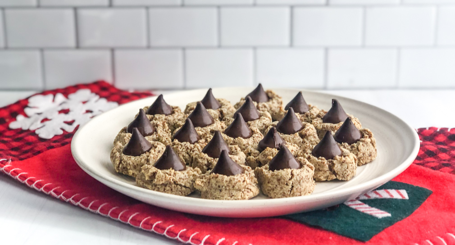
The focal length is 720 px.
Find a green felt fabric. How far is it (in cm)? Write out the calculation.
Position in the image: (365, 221)
Edge pixels: (284, 216), (430, 193)
Apparent size = sqrt((430 - 284)**2 + (216 - 193)**2) = 148 px
True size ~ 10.6 cm
Depth = focal length * true size / apparent size = 720 * 10.6 / 148 = 51.6 cm
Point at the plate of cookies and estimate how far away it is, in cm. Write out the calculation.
Position in the image: (245, 149)
Edge pixels: (74, 152), (417, 149)
Apparent size = sqrt((417 - 74)**2 + (152 - 149)**2) = 343 px
True size ~ 27.7 cm
Depth = focal length * true size / apparent size = 720 * 27.7 / 343 = 58.1 cm
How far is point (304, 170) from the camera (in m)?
0.531
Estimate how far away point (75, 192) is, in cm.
54.8
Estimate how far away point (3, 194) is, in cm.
56.7
